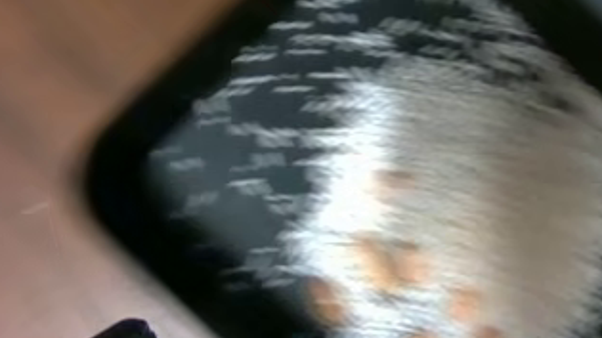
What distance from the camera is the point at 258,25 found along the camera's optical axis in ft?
0.86

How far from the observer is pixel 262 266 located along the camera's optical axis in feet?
0.87

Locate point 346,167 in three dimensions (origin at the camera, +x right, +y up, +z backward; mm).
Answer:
(20, 1, -264)

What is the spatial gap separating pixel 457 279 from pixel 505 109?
76mm

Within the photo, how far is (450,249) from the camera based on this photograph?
0.26 metres

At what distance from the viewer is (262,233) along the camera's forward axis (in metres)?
0.27

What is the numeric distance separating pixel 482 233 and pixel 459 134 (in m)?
0.04

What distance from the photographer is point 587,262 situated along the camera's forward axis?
0.25 metres

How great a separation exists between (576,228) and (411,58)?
103 mm

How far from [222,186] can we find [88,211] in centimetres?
5.0

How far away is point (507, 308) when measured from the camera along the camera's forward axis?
254mm

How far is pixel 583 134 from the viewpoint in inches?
10.03

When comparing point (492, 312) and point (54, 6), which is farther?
point (54, 6)

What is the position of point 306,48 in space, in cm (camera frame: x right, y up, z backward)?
(0.3, 5.2, -26.8)

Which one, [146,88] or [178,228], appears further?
[178,228]

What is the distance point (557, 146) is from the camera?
0.839ft

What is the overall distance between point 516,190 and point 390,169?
2.17 inches

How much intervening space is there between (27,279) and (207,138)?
0.295 ft

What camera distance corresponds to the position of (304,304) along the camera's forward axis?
0.26m

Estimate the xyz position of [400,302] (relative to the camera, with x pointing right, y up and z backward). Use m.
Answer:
(0.042, -0.056, -0.259)
